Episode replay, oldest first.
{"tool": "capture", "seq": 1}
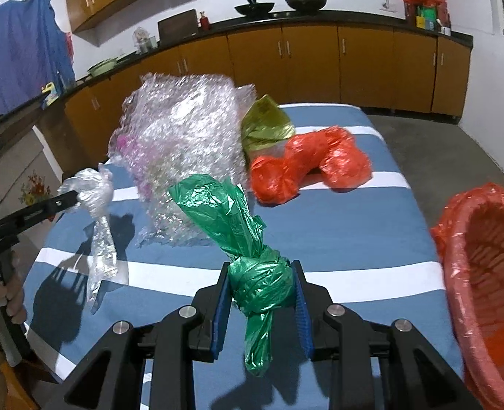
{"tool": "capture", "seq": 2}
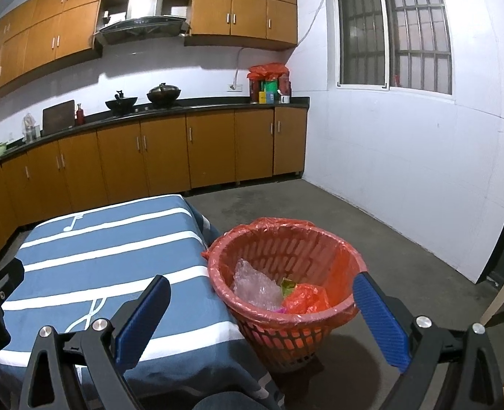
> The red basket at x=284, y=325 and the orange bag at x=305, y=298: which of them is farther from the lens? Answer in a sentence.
The orange bag is the more distant one.
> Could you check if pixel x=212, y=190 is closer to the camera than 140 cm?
no
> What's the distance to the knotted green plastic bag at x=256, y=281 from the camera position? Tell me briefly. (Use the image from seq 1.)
9.9 cm, roughly.
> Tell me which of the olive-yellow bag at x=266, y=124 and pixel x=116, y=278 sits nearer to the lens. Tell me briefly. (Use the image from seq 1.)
Pixel x=116, y=278.
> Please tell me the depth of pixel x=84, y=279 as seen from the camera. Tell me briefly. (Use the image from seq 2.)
31.7 cm, roughly.
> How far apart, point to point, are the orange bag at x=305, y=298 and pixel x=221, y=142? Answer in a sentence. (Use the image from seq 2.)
I'd say 169.5 cm.
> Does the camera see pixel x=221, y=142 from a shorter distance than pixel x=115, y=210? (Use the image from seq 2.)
no
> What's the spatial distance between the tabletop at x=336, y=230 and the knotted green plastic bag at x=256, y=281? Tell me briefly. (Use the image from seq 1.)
approx 12.3 cm
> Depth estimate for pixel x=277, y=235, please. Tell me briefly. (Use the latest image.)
Approximately 49.9 cm.
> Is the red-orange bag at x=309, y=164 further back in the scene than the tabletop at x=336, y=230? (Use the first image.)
yes
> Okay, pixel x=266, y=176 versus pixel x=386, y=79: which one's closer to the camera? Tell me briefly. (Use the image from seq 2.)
Pixel x=386, y=79.
